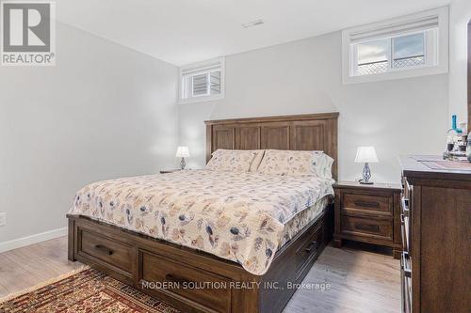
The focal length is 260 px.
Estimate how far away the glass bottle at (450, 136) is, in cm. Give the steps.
Endpoints: (456, 115), (444, 158)
Actual size ≈ 34.4 cm
Apparent size = √((456 − 444)² + (158 − 115)²) = 45 px
Depth = focal length × actual size / apparent size = 260 × 34.4 / 45 = 198.8 cm
